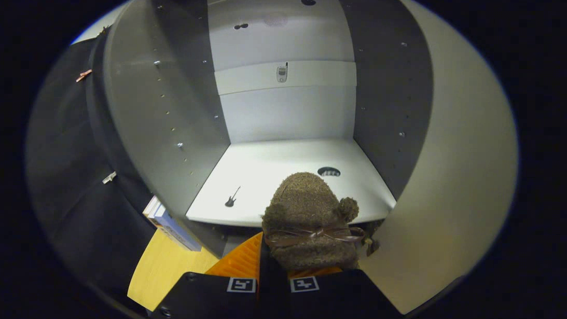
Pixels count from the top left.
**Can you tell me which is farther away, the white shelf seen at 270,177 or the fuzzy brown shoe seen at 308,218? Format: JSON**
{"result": "white shelf"}

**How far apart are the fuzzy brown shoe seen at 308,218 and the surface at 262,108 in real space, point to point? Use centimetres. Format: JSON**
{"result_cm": 36.0}

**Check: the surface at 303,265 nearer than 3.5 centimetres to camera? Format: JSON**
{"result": false}

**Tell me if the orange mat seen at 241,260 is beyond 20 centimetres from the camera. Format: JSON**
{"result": false}

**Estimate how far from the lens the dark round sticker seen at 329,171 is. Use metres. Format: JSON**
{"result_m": 0.329}

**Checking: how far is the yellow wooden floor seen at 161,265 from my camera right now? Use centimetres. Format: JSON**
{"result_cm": 37.5}

